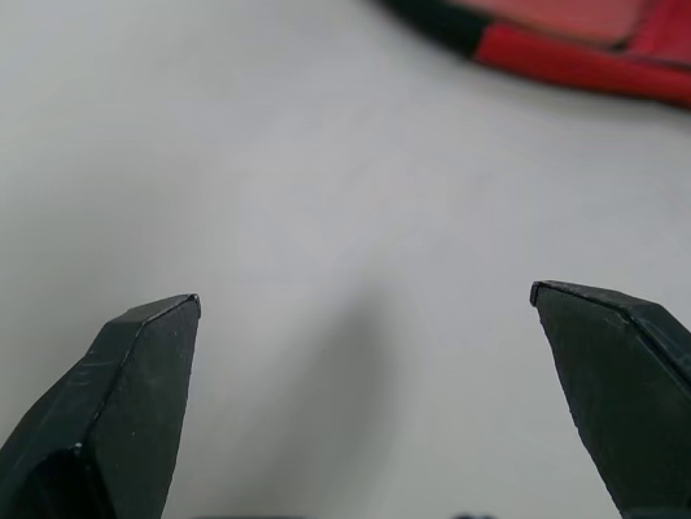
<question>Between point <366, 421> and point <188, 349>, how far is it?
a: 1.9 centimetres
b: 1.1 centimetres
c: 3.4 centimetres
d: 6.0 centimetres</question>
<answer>d</answer>
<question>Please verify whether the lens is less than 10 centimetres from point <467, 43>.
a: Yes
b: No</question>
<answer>b</answer>
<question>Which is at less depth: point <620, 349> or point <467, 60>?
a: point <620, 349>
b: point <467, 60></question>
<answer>a</answer>
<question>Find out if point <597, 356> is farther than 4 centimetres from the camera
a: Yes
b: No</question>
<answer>a</answer>
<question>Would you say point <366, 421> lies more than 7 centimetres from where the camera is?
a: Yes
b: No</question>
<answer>a</answer>
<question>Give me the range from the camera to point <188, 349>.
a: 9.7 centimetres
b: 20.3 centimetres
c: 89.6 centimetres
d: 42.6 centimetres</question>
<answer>a</answer>
